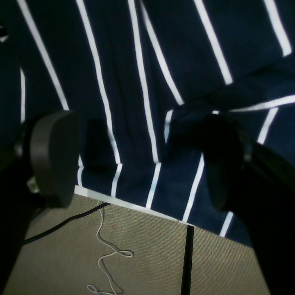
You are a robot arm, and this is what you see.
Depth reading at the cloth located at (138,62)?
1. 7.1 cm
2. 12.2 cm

2

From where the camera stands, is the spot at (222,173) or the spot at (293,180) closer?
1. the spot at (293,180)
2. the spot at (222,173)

1

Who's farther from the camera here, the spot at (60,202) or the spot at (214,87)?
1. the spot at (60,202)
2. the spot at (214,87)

2

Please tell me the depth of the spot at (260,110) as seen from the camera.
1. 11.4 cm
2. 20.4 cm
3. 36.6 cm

1

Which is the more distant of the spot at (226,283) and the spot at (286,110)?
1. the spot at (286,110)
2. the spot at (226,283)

2

